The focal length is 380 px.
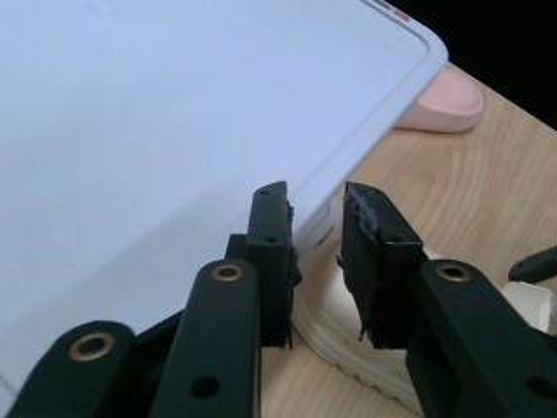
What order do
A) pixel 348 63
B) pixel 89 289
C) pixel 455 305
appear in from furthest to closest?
pixel 348 63, pixel 89 289, pixel 455 305

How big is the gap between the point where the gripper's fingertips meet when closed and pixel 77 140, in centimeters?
8.2

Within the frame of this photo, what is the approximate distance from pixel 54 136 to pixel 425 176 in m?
0.349

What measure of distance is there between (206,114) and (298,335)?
193 millimetres

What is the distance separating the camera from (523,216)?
0.390 m

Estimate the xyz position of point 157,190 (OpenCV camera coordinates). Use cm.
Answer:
(-3.9, -0.6, 12.3)

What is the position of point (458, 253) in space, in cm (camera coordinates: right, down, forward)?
(16.7, 4.1, 34.8)

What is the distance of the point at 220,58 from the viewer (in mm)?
161

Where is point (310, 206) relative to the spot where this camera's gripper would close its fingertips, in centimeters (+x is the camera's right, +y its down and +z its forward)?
(0.1, -0.3, 1.7)

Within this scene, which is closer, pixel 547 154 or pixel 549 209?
pixel 549 209

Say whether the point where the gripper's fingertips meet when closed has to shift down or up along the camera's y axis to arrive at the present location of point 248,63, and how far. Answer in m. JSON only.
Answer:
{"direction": "up", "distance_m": 0.065}

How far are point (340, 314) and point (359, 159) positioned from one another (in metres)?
0.162

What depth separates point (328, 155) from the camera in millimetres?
145

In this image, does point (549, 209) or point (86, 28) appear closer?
point (86, 28)

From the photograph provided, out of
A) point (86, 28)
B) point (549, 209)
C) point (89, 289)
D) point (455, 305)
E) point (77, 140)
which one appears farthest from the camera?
point (549, 209)

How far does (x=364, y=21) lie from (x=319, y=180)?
112 millimetres

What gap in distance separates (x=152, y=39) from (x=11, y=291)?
0.367 feet

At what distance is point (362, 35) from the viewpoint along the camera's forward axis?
0.191m

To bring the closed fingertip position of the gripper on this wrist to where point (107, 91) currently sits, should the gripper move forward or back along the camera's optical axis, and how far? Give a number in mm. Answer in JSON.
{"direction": "forward", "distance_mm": 27}

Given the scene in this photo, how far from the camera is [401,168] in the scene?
38.9cm

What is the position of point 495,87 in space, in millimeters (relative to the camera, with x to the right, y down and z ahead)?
(326, -182, 564)

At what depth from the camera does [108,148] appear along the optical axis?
127 millimetres

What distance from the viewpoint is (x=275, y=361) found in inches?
10.46

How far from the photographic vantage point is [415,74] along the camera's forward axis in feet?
0.596

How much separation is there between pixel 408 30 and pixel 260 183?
0.445ft

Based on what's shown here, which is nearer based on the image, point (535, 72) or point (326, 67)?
point (326, 67)

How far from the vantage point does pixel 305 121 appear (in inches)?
5.98
